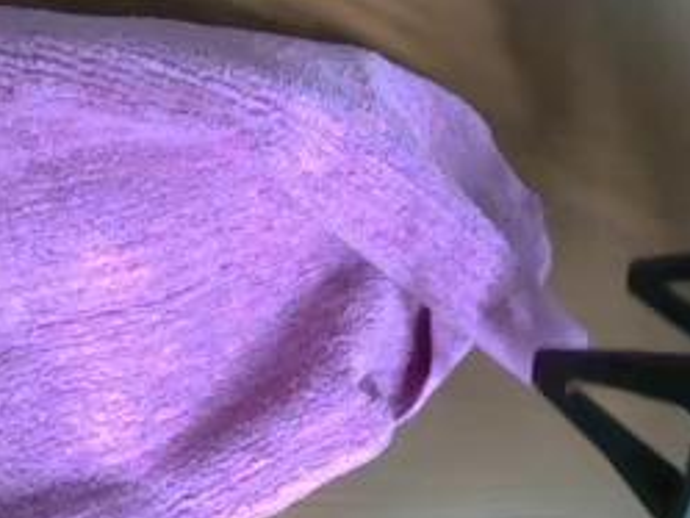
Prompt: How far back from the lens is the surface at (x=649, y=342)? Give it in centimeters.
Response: 53.3 centimetres

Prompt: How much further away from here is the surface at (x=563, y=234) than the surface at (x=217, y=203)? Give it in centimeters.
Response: 17.6 centimetres

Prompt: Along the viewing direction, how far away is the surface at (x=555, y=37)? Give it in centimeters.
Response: 45.8 centimetres

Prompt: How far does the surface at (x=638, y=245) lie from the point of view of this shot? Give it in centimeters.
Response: 52.7 centimetres

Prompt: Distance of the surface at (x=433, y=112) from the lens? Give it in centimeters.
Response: 36.5 centimetres

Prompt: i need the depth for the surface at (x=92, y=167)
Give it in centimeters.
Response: 26.2 centimetres

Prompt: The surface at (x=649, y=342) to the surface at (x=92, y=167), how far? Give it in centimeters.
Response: 37.7 centimetres

